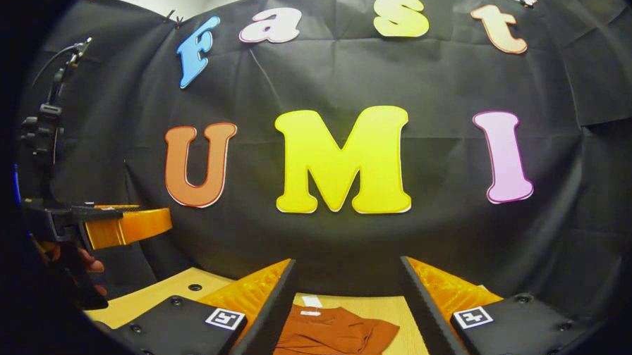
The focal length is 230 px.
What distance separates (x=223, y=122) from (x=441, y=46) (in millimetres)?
806

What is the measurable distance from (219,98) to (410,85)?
640mm

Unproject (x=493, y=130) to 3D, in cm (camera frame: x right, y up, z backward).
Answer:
(53.4, 15.5, -52.3)

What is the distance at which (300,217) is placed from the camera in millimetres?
663

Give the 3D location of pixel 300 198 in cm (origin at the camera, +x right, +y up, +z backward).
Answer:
(-4.7, -6.9, -65.7)

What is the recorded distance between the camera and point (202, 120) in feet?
2.345

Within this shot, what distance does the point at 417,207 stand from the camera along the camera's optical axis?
59.2 centimetres

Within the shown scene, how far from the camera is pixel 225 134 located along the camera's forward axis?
69.2cm

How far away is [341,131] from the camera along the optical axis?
0.641m

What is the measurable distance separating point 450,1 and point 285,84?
82.6cm

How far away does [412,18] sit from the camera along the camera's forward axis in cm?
60.0

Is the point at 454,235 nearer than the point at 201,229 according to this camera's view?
Yes

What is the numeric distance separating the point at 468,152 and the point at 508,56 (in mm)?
505

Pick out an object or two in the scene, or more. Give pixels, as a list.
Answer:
- orange shirt (327, 353)

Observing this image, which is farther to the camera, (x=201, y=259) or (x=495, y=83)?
(x=201, y=259)

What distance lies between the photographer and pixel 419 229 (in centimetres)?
59.1

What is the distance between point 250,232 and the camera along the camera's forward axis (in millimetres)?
697

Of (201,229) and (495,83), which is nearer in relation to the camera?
(495,83)
